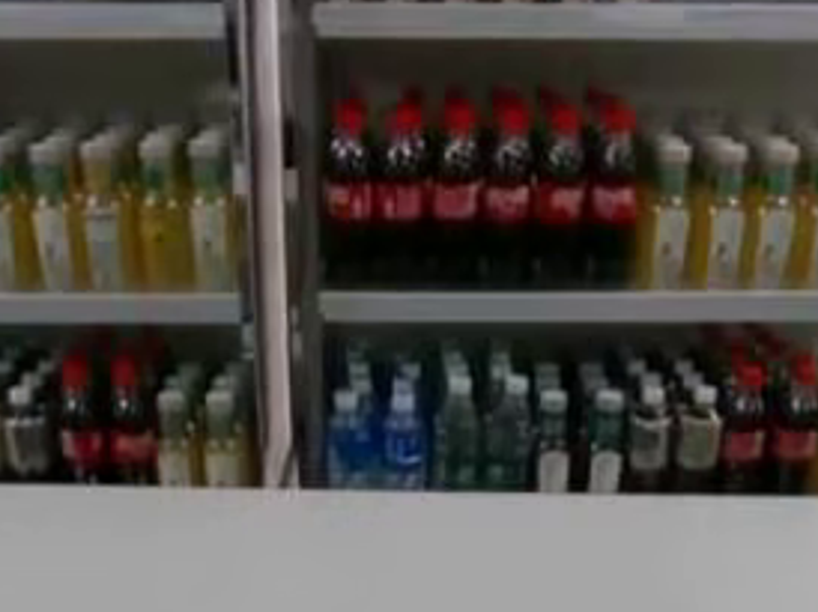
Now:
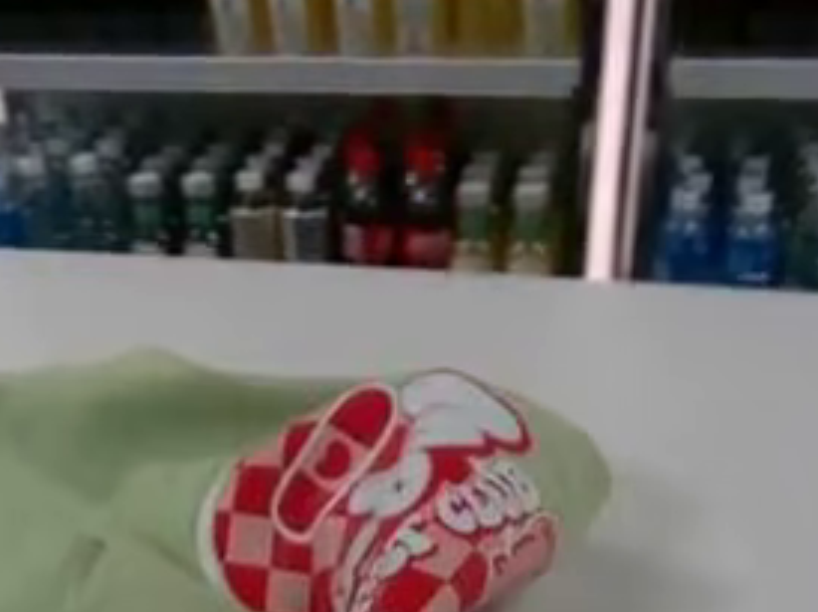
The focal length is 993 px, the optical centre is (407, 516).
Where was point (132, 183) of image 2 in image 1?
out of view
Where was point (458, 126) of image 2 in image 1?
[163, 344]
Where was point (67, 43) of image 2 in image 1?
out of view
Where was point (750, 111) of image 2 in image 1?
[410, 327]
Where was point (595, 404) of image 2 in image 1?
[40, 573]
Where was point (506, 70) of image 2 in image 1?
[187, 302]
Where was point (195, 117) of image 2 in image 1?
out of view
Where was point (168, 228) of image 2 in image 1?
out of view
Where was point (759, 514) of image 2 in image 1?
out of view
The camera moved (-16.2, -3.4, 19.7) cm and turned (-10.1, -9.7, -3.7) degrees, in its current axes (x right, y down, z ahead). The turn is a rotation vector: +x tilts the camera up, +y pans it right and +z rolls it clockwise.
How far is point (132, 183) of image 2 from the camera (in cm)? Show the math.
Same point in image 1: out of view, so can't triangulate
Depth ≈ 129.9 cm
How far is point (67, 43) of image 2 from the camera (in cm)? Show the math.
Same point in image 1: out of view, so can't triangulate
Depth ≈ 121.0 cm
